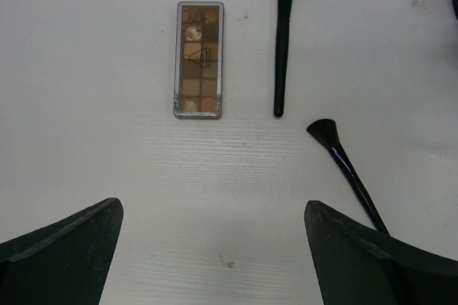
Q1. Viewing the camera frame through a mirror by mistake, on which side of the gripper would the smaller black brush located at (347, 174) seem to be, right or left?
A1. left

Q2. From the viewpoint of someone standing in front of the camera but facing away from the lens, on which side, right or left, does the brown palette located at (200, 60) sit relative to the black fan brush located at (283, 45)?
A2. left

Q3. Mirror the photo across its vertical centre line. From the smaller black brush located at (347, 174), which way is the brown palette located at (200, 60) now, left or right?
A3. right

